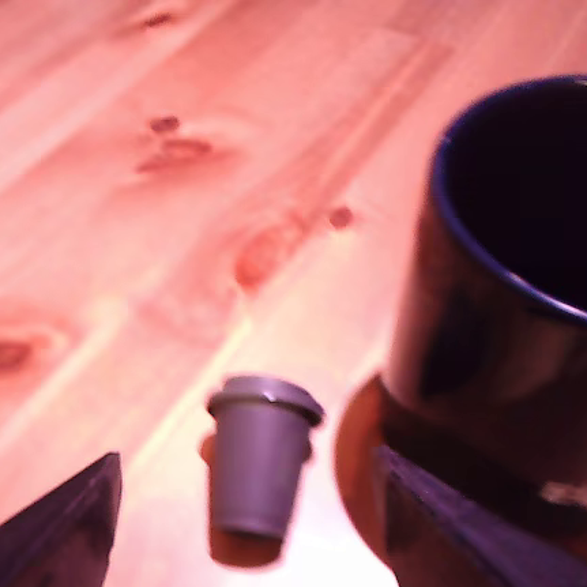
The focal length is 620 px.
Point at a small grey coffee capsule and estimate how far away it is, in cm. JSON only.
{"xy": [259, 456], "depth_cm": 17.3}
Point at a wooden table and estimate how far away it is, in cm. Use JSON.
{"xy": [52, 230], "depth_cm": 27.1}
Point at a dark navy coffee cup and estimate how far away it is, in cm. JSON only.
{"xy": [542, 271], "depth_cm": 19.1}
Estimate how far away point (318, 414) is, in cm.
18.1
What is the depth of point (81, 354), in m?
0.229
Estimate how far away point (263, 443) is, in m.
0.174
